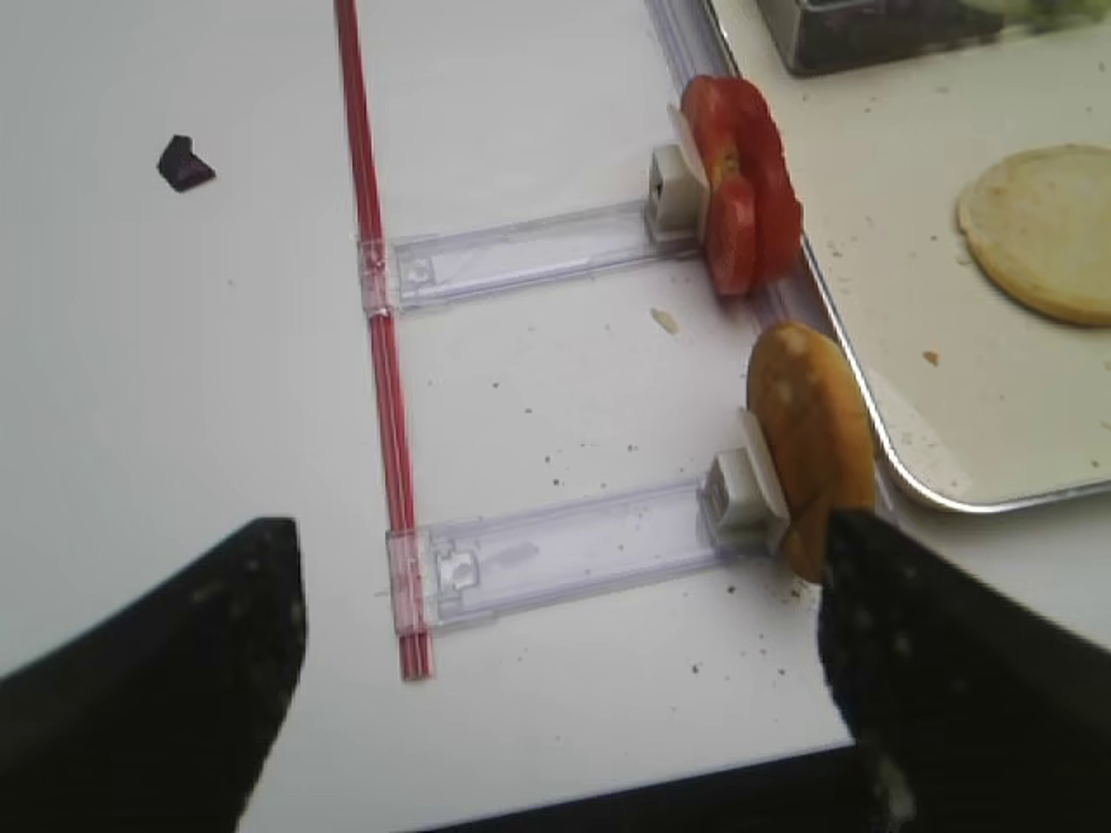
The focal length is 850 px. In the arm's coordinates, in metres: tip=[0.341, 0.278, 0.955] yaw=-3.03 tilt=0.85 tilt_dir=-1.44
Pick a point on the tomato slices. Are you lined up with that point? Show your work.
Tomato slices: pixel (745, 183)
Spot straight below the gripper: (571, 719)
Gap right in the picture ≈ 0.071 m
Gap up in the picture ≈ 0.186 m
Picture right, in the arm's axes = (cos(yaw), sin(yaw)) = (cos(-3.03), sin(-3.03)) = (-0.994, -0.111)
Picture up, in the arm's axes = (-sin(yaw), cos(yaw)) = (0.111, -0.994)
Move = gap right × picture right + gap up × picture up = 0.071 × (-0.994, -0.111) + 0.186 × (0.111, -0.994) = (-0.050, -0.193) m
Target = tip + move = (0.341, 0.278) + (-0.050, -0.193) = (0.291, 0.085) m
Distance to move = √((-0.050)² + (-0.193)²) = 0.199 m
Lined up (within 0.02 m)? 0.199 ≥ 0.02, so no
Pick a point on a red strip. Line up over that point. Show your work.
Red strip: pixel (374, 332)
Spot straight below the gripper: (571, 719)
Gap right in the picture ≈ -0.083 m
Gap up in the picture ≈ 0.159 m
Picture right, in the arm's axes = (cos(yaw), sin(yaw)) = (cos(-3.03), sin(-3.03)) = (-0.994, -0.111)
Picture up, in the arm's axes = (-sin(yaw), cos(yaw)) = (0.111, -0.994)
Move = gap right × picture right + gap up × picture up = -0.083 × (-0.994, -0.111) + 0.159 × (0.111, -0.994) = (0.100, -0.149) m
Target = tip + move = (0.341, 0.278) + (0.100, -0.149) = (0.441, 0.129) m
Distance to move = √(0.100² + (-0.149)²) = 0.179 m
Lined up before moving (within 0.02 m)? 0.179 ≥ 0.02, so no
